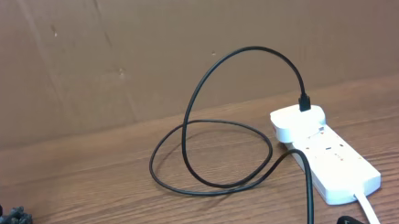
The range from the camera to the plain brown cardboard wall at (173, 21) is 55.8 centimeters.
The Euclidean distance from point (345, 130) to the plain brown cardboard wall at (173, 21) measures 34.8 centimeters.
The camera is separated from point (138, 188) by 42.5 centimeters.
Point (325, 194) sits 32.2 centimeters from the camera.
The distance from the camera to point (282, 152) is 42.8 centimeters.
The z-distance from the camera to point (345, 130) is 44.5 centimeters.
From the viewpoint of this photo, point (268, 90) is 60.9 centimeters away.
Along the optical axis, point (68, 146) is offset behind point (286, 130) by 21.3 centimeters.
